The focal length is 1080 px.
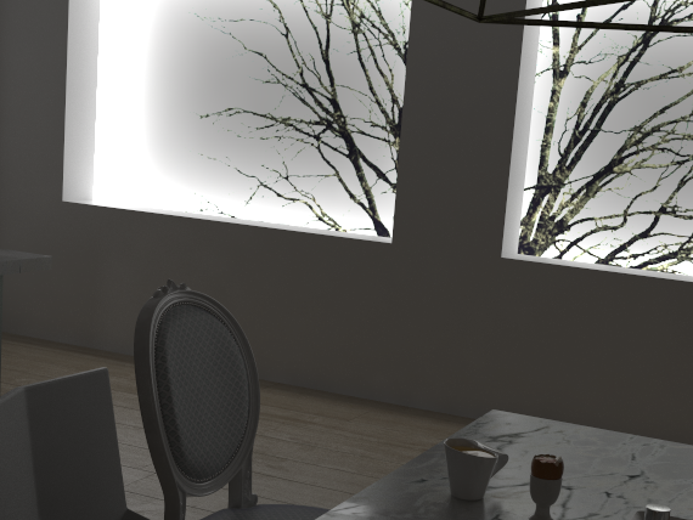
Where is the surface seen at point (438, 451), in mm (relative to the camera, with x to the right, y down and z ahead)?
(166, 347, 1932)

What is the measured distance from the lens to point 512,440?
2036 mm

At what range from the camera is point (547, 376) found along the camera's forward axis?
4336mm

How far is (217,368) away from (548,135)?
2.91 metres

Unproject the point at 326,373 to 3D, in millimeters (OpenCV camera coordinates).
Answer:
(-88, 504, 4785)

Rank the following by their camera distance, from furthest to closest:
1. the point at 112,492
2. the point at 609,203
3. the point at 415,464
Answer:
the point at 609,203
the point at 415,464
the point at 112,492

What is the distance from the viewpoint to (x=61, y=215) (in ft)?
17.6

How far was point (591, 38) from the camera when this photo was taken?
4.57 meters

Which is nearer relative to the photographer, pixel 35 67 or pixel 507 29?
pixel 507 29

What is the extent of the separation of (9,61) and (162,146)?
809mm

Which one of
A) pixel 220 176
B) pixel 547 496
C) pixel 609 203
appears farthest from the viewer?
pixel 220 176

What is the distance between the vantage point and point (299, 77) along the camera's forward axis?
5.20 metres

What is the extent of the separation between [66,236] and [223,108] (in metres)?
0.98

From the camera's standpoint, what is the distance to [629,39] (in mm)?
4500

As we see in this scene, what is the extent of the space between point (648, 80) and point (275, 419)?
82.1 inches

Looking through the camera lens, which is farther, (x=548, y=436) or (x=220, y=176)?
(x=220, y=176)

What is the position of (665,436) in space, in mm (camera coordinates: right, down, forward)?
(1257, 697, 4136)

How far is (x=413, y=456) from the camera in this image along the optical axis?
3877 millimetres

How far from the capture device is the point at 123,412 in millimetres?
4210

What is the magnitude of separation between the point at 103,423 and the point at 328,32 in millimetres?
3666

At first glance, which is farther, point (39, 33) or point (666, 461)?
point (39, 33)

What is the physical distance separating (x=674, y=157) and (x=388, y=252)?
1.27 metres

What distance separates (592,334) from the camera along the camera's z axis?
4.24 metres
